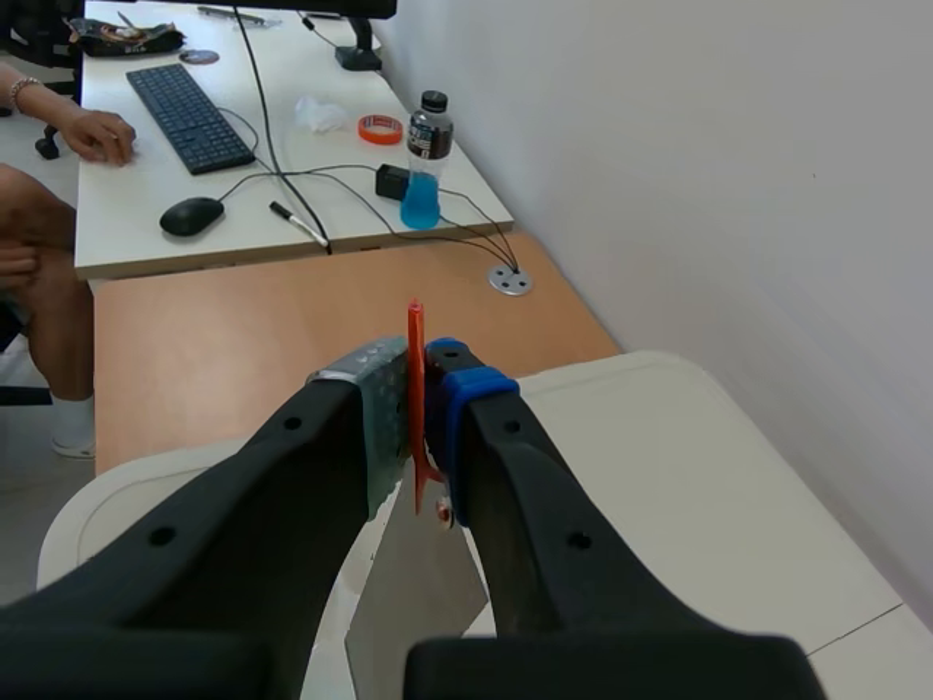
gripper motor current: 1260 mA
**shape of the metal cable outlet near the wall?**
round, like a flat disc

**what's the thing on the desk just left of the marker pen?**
a black computer mouse

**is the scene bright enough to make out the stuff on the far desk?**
yes, it's well lit

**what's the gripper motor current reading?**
The gripper motor current is 1260 mA.

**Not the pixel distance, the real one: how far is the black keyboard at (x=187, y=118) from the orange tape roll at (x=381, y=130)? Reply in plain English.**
As the crow flies, the black keyboard at (x=187, y=118) to the orange tape roll at (x=381, y=130) is 36.6 centimetres.

